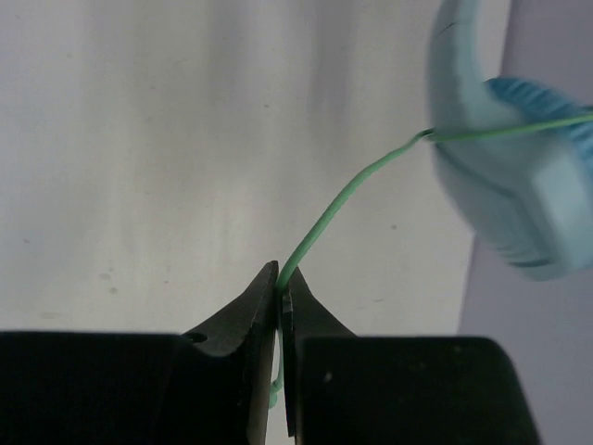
Comparing the point at (337, 231) and the point at (206, 291), the smaller distance from the camera belongs to the point at (206, 291).
Straight-line distance, the ear cup at (519, 185) to the point at (206, 291): 31.0cm.
Relative to the camera, the ear cup at (519, 185) sits at a depth of 17.4cm.
Taking depth into account, the point at (337, 231) and the point at (563, 335) are 39.4cm apart.
Measured from the camera, the point at (527, 369) is 58.9cm away.
